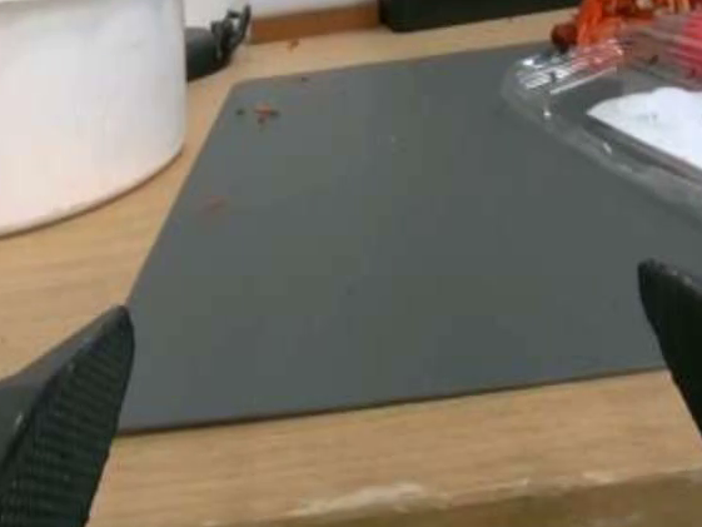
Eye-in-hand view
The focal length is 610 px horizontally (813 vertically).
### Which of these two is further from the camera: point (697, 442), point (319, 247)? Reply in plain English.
In terms of distance to the camera, between point (697, 442) and point (319, 247) the larger belongs to point (319, 247).

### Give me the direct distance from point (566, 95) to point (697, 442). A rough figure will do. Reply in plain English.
The vector from point (566, 95) to point (697, 442) has a length of 24 centimetres.

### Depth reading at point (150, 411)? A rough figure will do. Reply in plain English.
Point (150, 411) lies at roughly 18 centimetres from the camera.

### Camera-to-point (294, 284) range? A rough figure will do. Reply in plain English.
The range from the camera to point (294, 284) is 24 centimetres.

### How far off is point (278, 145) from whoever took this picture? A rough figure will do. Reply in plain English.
From the lens, point (278, 145) is about 37 centimetres away.

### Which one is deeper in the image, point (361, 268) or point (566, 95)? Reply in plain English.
Of point (566, 95) and point (361, 268), the one sitting further away is point (566, 95).

